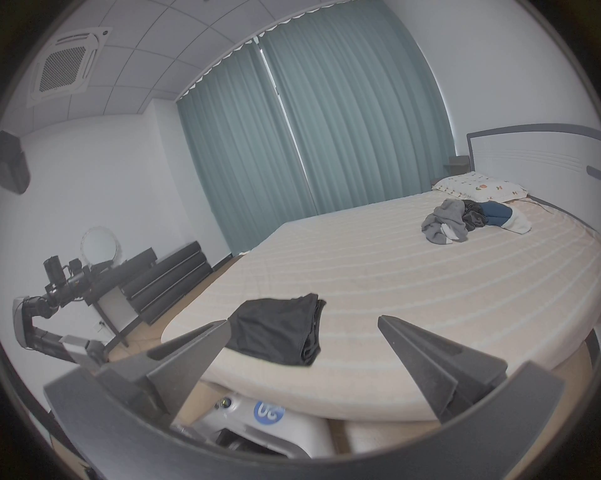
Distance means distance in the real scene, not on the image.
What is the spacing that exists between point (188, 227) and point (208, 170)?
88.8 centimetres

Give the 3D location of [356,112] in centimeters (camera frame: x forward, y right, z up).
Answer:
(133.1, 56.8, 129.7)

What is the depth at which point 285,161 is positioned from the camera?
1.76 meters

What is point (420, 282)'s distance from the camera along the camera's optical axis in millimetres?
400

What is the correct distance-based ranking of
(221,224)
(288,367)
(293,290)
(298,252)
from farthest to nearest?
(221,224) → (298,252) → (293,290) → (288,367)

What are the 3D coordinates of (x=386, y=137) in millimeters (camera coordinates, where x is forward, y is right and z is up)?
(1352, 870, 1044)

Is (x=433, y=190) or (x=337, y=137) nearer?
(x=433, y=190)

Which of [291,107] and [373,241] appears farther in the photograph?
[291,107]

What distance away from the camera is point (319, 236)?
3.374ft

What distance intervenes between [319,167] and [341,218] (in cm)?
76.4

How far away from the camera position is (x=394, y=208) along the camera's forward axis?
3.490 feet

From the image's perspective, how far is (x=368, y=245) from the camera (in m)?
0.71

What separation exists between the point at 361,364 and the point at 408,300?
21.2cm

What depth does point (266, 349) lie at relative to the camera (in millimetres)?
357

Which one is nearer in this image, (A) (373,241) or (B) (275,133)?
(A) (373,241)

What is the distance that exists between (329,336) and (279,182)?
1826 mm

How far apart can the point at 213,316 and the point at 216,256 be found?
6.714ft

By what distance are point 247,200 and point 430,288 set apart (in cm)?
218.0

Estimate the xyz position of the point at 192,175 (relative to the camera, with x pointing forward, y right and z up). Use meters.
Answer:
(2.081, -1.639, 0.988)

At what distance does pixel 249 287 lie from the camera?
2.300 feet

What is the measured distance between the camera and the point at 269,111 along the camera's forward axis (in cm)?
155.0

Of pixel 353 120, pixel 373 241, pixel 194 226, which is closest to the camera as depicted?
pixel 373 241

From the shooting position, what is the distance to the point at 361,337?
0.33m
